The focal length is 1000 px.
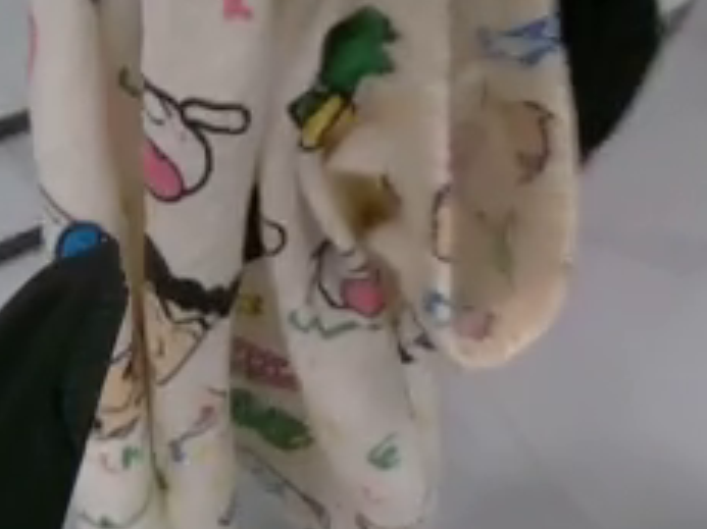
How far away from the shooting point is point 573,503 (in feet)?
3.008

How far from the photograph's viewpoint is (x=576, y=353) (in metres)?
1.004

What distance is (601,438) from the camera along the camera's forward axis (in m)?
0.955

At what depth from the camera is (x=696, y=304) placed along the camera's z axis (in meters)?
1.052

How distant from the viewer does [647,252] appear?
1084 mm

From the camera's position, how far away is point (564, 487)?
3.029 feet

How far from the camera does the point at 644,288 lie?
3.470ft

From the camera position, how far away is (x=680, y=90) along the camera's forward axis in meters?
1.224

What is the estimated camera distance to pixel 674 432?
3.173 feet
